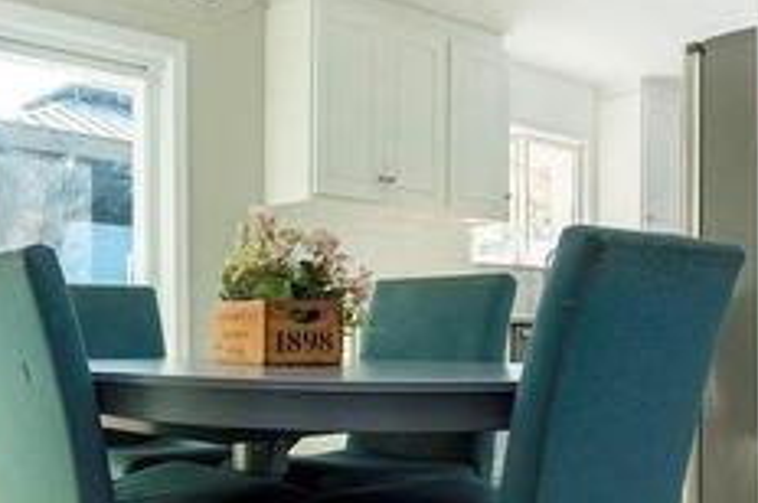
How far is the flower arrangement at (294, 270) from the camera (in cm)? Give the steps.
Opposite edges: (226, 252), (370, 291)
True size ≈ 30.9 cm
Size in the image = √((370 − 226)² + (291 − 252)²) = 149 px
Focal length ≈ 910 px
Depth = focal length × true size / size in the image = 910 × 30.9 / 149 = 188.7 cm
